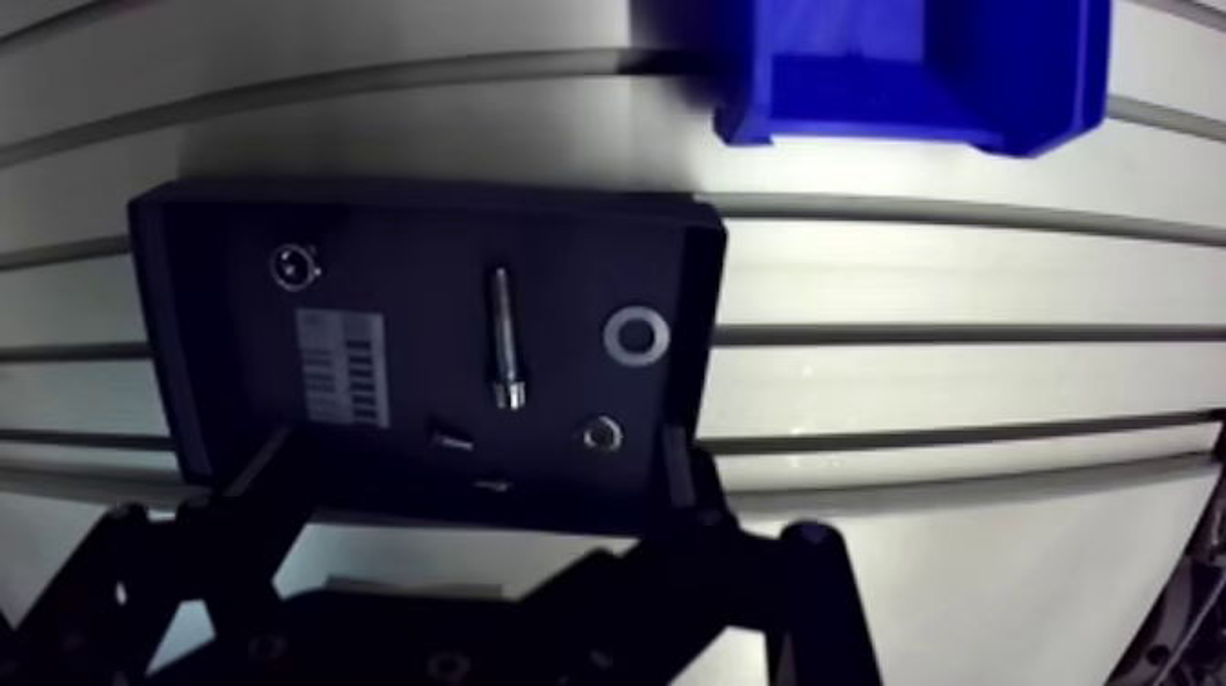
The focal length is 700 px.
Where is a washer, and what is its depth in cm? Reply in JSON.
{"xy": [632, 314], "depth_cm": 24.5}
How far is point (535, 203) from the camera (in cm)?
20.9
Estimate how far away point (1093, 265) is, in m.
0.242
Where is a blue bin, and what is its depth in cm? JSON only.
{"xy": [976, 72], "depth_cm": 19.2}
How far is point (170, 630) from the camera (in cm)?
33.4
